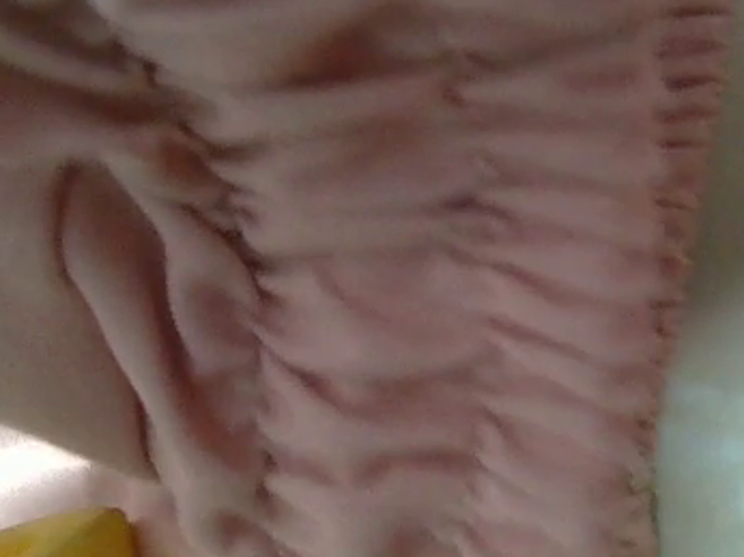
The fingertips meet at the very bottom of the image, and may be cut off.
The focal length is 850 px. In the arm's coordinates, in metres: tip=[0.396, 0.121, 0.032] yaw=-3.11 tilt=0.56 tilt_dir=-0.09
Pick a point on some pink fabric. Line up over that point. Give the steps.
Pink fabric: at (291, 37)
Spot straight below the gripper: (481, 550)
Offset right in the picture ≈ -0.009 m
Offset up in the picture ≈ 0.057 m
Picture right, in the arm's axes = (cos(yaw), sin(yaw)) = (cos(-3.11), sin(-3.11)) = (-1.000, -0.032)
Picture up, in the arm's axes = (-sin(yaw), cos(yaw)) = (0.032, -1.000)
Move = offset right * picture right + offset up * picture up = -0.009 * (-1.000, -0.032) + 0.057 * (0.032, -1.000) = (0.011, -0.057) m
New position = tip + move = (0.396, 0.121) + (0.011, -0.057) = (0.407, 0.064) m
Distance to move = sqrt(0.011^2 + (-0.057)^2) = 0.058 m
Lined up to begin with (within 0.02 m)? 0.058 >= 0.02, so no
